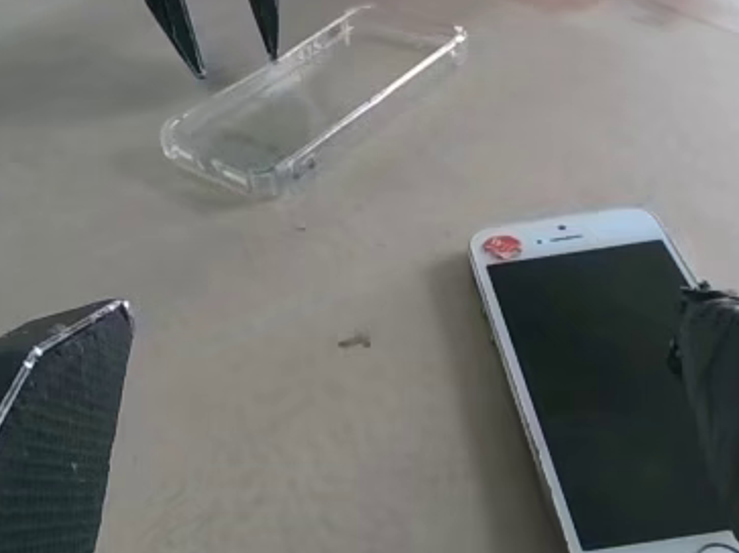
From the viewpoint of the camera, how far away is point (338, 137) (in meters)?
0.296

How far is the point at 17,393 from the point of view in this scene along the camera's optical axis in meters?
0.069

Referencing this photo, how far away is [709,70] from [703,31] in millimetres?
31

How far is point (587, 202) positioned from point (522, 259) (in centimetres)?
3.6

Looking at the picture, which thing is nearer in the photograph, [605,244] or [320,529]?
[320,529]

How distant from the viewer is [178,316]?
235 millimetres

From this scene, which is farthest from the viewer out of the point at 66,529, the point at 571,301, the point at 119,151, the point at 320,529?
the point at 119,151

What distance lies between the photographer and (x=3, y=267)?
258 millimetres

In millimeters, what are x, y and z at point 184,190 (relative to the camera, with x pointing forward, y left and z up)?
(282, 66, 31)

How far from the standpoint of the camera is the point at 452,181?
269 millimetres

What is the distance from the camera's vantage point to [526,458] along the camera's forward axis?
0.627 feet

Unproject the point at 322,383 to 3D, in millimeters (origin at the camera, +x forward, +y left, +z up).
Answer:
(212, 12, -28)

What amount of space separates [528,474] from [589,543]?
0.081ft

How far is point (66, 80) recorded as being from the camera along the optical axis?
34.8 centimetres

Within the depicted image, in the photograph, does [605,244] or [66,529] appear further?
[605,244]

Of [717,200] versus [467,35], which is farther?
[467,35]

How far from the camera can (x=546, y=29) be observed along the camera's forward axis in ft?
1.105

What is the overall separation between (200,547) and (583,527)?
8.3 cm

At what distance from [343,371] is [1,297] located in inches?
4.53

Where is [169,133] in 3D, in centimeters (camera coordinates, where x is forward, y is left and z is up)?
(30.7, 7.7, 5.6)

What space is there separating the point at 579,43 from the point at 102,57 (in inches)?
8.26

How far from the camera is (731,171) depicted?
9.96 inches

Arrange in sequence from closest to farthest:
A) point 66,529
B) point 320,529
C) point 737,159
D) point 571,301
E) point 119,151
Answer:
point 66,529 → point 320,529 → point 571,301 → point 737,159 → point 119,151
